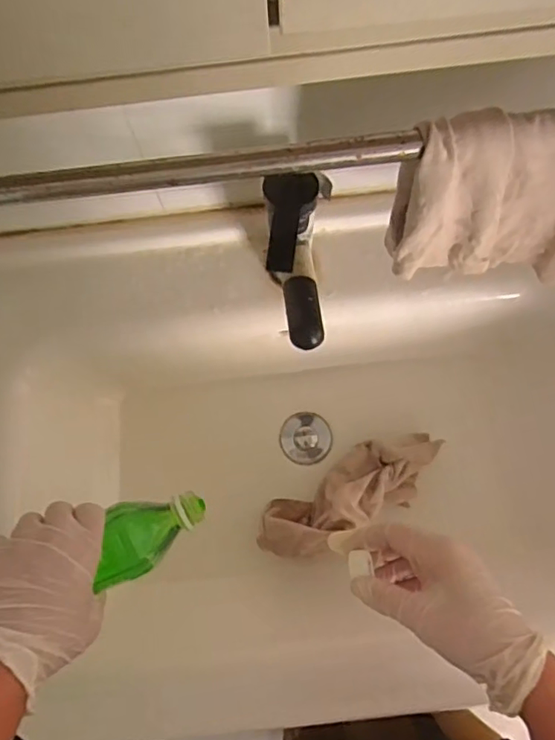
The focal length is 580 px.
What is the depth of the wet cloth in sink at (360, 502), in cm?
64.0
